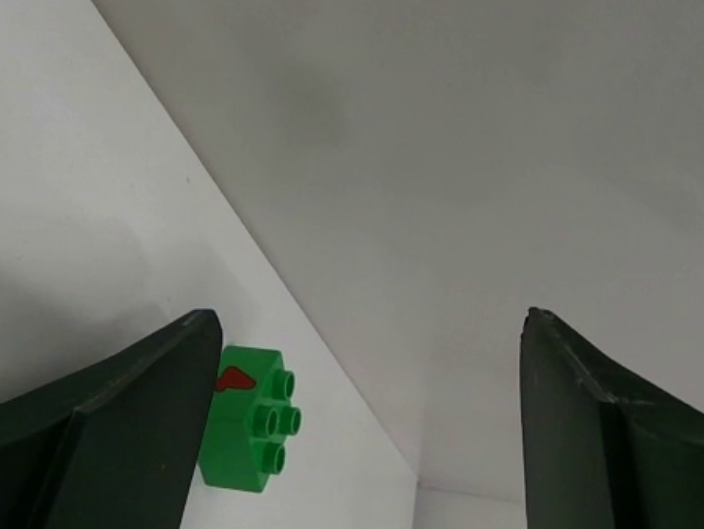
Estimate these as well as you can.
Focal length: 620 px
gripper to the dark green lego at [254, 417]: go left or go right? Left.
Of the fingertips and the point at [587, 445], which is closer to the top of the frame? The fingertips.
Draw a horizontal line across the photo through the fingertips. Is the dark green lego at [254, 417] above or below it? Below.
